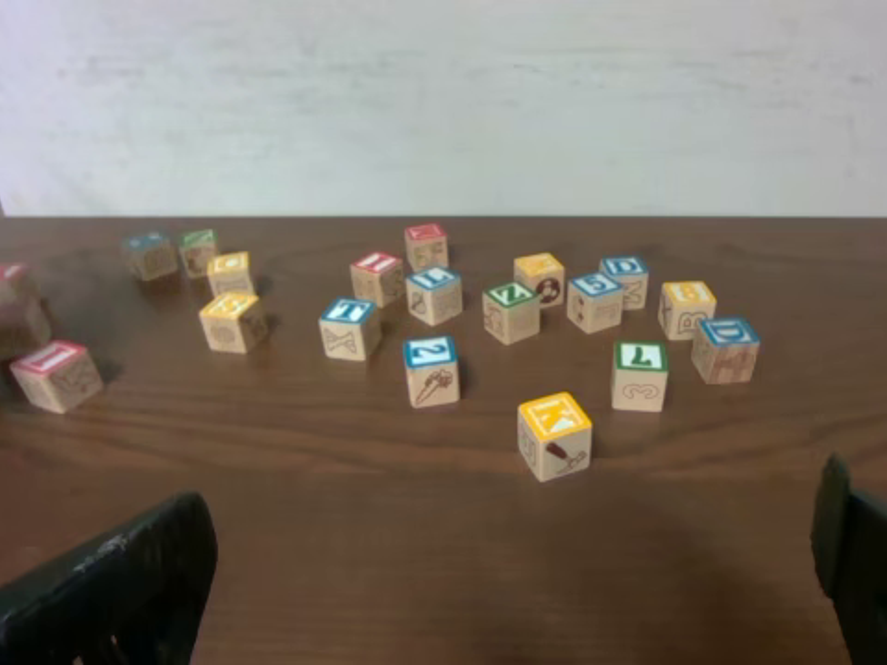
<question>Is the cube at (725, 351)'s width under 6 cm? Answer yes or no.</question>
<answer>yes</answer>
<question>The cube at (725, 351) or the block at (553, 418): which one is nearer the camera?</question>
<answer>the block</answer>
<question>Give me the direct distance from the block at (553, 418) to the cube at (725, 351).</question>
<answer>0.129 m</answer>
